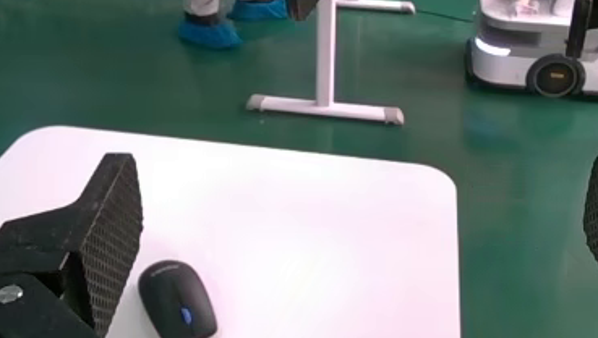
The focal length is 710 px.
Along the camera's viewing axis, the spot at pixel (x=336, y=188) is 90 cm out.
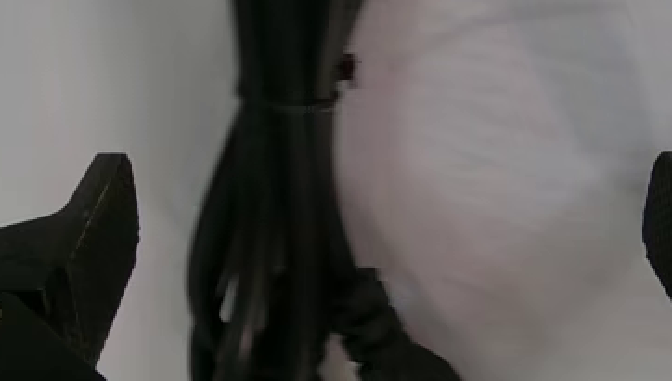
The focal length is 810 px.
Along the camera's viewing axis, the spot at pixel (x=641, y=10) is 15 cm out.
